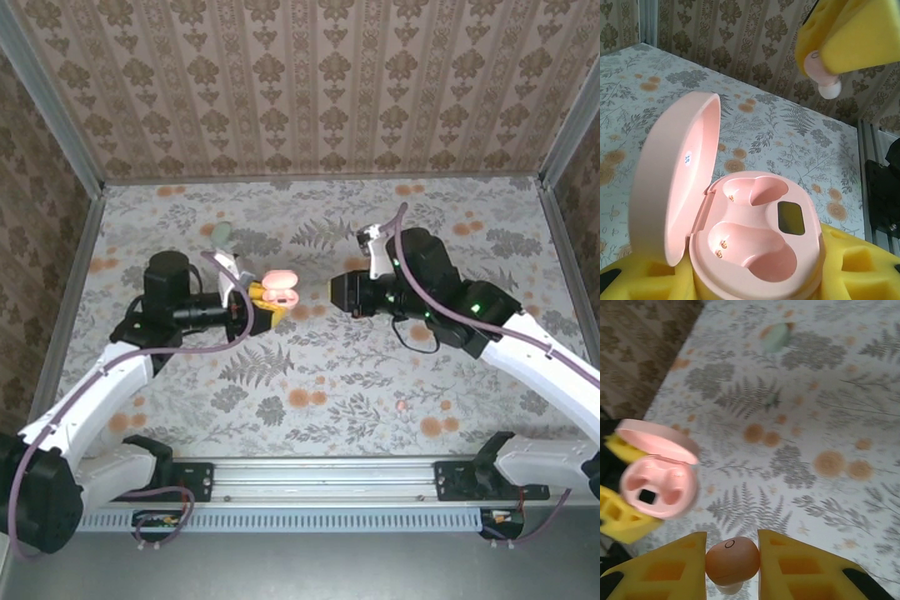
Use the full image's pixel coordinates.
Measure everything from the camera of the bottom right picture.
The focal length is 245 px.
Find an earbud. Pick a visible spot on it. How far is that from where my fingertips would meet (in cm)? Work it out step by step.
Where the fingertips would meet: at (731, 542), depth ≈ 9.3 cm
Earbud: at (732, 560), depth ≈ 8.1 cm
Forward = object depth − fingertip depth = 8.1 − 9.3 = -1.2 cm
Right of the fingertips ≈ 0.0 cm
Down from the fingertips ≈ 0.1 cm
Distance = √(forward² + right² + down²) = √((-1.2)² + 0.0² + 0.1²) = 1.2 cm
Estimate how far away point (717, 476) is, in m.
0.461
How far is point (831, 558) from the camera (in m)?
0.069
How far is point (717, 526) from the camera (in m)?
0.422
